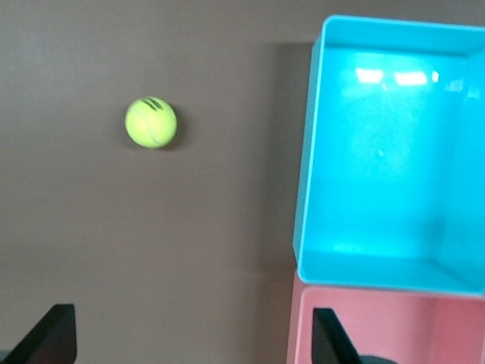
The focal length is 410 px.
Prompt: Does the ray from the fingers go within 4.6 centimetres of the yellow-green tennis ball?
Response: no

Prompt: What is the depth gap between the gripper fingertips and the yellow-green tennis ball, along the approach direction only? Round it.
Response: 37 centimetres.

